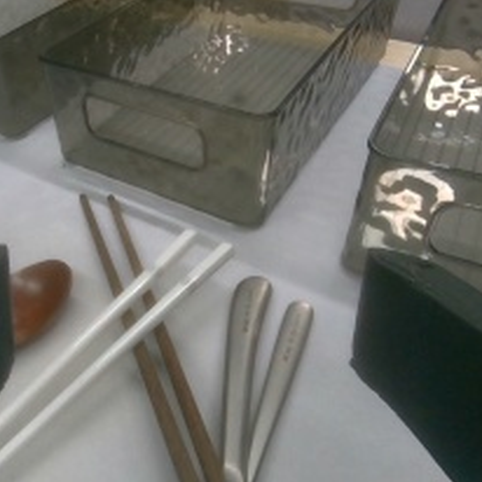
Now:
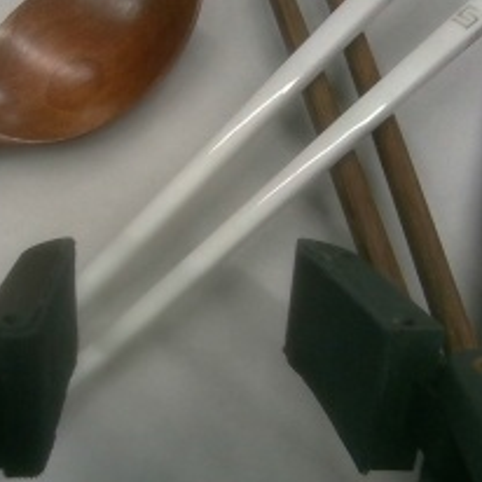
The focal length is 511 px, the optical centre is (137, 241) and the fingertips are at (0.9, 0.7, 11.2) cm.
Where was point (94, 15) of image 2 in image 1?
[20, 293]
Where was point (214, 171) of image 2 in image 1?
[73, 357]
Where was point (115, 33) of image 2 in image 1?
[30, 301]
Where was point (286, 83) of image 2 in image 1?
[108, 312]
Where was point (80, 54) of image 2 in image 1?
[12, 311]
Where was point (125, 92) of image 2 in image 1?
[32, 327]
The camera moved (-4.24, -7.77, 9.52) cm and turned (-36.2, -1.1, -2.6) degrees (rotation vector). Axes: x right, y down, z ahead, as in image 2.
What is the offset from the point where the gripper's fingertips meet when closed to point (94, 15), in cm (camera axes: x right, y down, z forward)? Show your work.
Same point in image 1: (20, 293)
Lens distortion: small
With the camera's turn undone = (20, 293) rotated by (36.2, 1.1, 2.6) degrees = (19, -65)
Parallax in y = -65 - 15 = -80 px
Pixels from centre = -65 - 241 = -306 px
Depth = (focal length * move down - pixels from centre * move ahead) / parallax = (511 * (-7.77) - (-306) * 9.52) / (-80) = (-3970.47 - (-2913.12)) / (-80) = -1057.35 / (-80) = 13.2 cm
Right of the camera = (x - centre x) * depth / focal length = (94 - 137) * 13.2 / 511 = -1.1 cm
Down from the camera = (y - centre y) * depth / focal length = (15 - 241) * 13.2 / 511 = -5.8 cm
From the fingertips = (right, down, depth) - fingertips = (-1.1, -5.8, 13.2) - (0.9, 0.7, 11.2) = (-2.0, -6.5, 2.0) cm
Between the fingers? no
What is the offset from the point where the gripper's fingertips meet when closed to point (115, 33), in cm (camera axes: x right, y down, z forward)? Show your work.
Same point in image 1: (30, 301)
Lens distortion: small
With the camera's turn undone = (30, 301) rotated by (36.2, 1.1, 2.6) degrees = (31, -53)
Parallax in y = -53 - 33 = -86 px
Pixels from centre = -53 - 241 = -294 px
Depth = (focal length * move down - pixels from centre * move ahead) / parallax = (511 * (-7.77) - (-294) * 9.52) / (-86) = (-3970.47 - (-2798.88)) / (-86) = -1171.59 / (-86) = 13.6 cm
Right of the camera = (x - centre x) * depth / focal length = (115 - 137) * 13.6 / 511 = -0.6 cm
Down from the camera = (y - centre y) * depth / focal length = (33 - 241) * 13.6 / 511 = -5.5 cm
From the fingertips = (right, down, depth) - fingertips = (-0.6, -5.5, 13.6) - (0.9, 0.7, 11.2) = (-1.5, -6.2, 2.4) cm
Between the fingers? no
